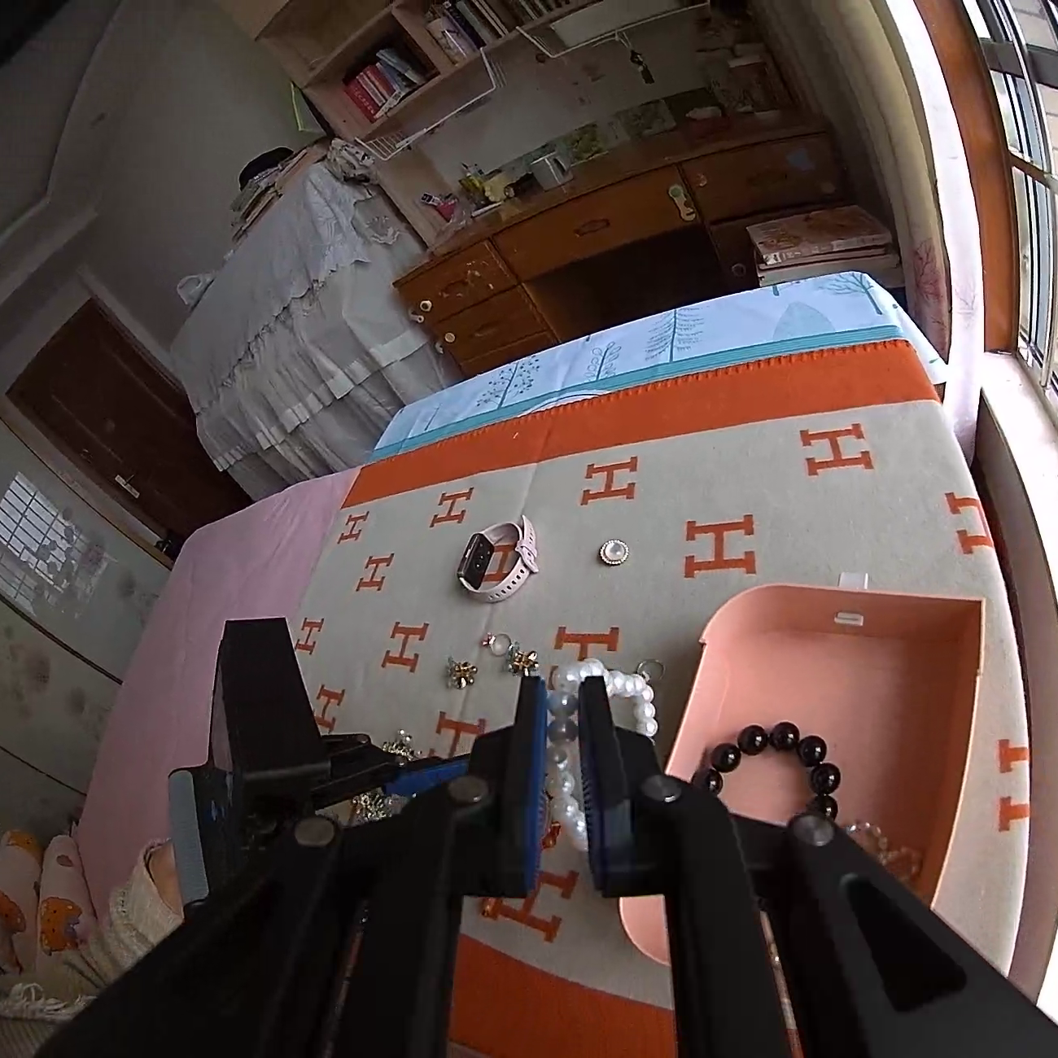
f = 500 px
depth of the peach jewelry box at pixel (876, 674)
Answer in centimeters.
Close to 20.6 cm.
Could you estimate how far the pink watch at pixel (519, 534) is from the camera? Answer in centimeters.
Somewhere near 39.9 cm.
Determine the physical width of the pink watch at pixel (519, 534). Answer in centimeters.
Around 6.7 cm across.
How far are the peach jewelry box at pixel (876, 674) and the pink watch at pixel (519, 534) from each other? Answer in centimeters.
28.1 cm or so.
